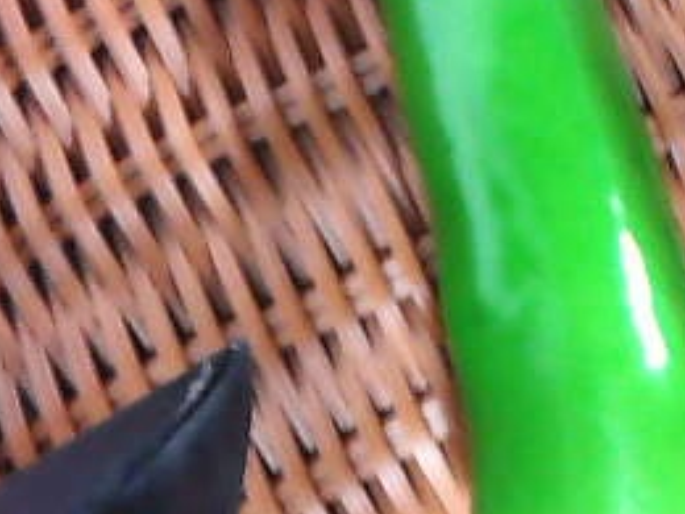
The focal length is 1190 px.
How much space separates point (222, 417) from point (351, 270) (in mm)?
39

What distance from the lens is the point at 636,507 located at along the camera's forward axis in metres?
0.126

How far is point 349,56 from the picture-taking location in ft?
0.503

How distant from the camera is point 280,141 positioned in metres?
0.156

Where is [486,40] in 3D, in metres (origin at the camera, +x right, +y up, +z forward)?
(0.015, 0.023, 0.125)

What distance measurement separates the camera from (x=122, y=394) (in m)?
0.163

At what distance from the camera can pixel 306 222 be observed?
0.157m

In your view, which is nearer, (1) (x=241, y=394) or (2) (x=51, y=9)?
(1) (x=241, y=394)

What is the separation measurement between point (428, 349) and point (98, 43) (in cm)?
5.7

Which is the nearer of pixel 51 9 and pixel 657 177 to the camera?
pixel 657 177

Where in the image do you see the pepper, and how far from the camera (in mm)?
(536, 293), 126 mm

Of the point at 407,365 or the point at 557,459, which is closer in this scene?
the point at 557,459

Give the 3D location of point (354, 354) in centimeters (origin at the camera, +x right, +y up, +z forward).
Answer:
(0.2, -1.3, 15.9)

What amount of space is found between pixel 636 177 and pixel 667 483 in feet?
0.108

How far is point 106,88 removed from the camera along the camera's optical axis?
15.8 centimetres

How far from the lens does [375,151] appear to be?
155 millimetres

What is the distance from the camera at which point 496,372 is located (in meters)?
0.130

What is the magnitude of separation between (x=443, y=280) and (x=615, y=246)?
2.1 centimetres
